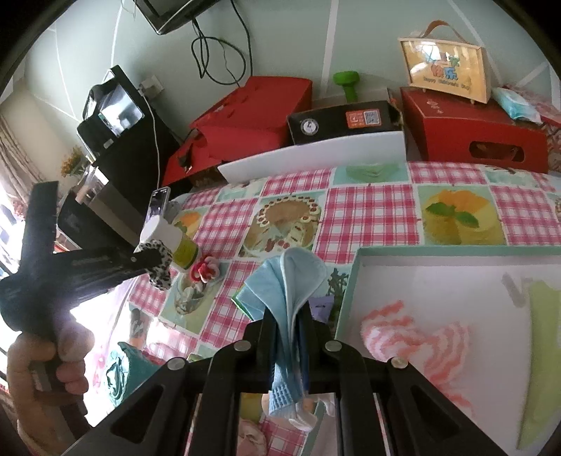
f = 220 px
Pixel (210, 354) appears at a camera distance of twenty-three centimetres.
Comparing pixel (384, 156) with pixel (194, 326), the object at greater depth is pixel (384, 156).
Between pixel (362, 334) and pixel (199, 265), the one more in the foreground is pixel (362, 334).
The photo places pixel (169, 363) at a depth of six centimetres.
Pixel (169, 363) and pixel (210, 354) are nineteen centimetres apart.
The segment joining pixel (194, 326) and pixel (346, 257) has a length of twenty-two centimetres.
